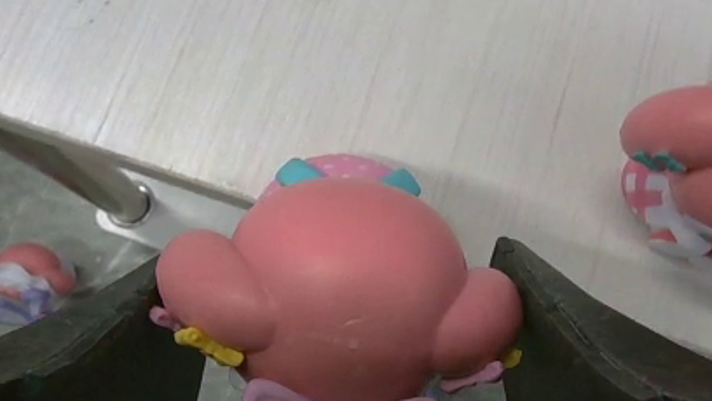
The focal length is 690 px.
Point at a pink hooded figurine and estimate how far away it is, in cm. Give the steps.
Pixel: (341, 299)
Endpoints: (243, 398), (438, 216)
Size in the image = sqrt((438 - 243)^2 + (398 - 216)^2) = 267 px
Actual size ≈ 4.2 cm
Depth = focal length * actual size / size in the image = 690 * 4.2 / 267 = 10.9 cm
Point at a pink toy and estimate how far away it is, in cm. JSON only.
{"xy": [27, 278], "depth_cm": 42.6}
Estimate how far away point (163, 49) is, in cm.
16.5
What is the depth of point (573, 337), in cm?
9.0
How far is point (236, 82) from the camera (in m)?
0.164
